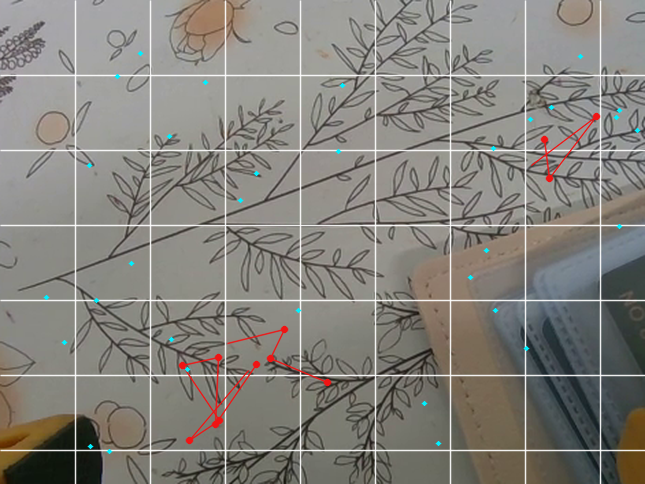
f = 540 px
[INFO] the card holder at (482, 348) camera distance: 112 mm
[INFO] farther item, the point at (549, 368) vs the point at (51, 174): the point at (51, 174)
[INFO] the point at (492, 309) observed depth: 114 mm
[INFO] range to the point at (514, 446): 107 mm
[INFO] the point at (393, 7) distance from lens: 132 mm
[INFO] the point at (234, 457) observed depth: 118 mm
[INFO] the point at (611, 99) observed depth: 119 mm
